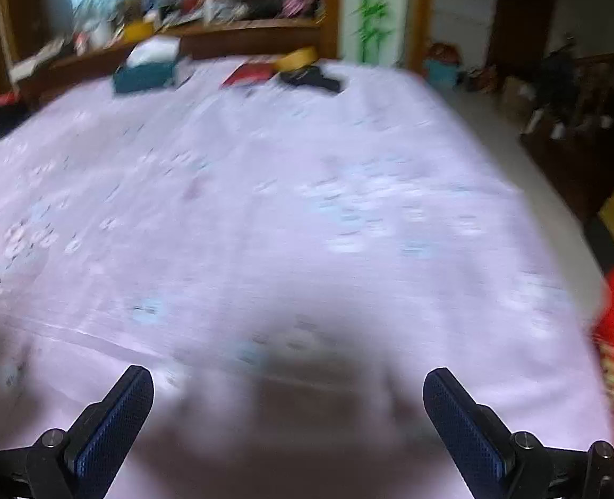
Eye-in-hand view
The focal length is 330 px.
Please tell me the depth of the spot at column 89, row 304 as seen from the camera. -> The depth is 191 mm.
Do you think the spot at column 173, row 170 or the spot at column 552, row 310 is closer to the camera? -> It looks like the spot at column 552, row 310 is nearer.
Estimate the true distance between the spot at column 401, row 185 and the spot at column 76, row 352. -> roughly 302 mm
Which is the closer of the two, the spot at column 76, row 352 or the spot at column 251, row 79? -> The spot at column 76, row 352.
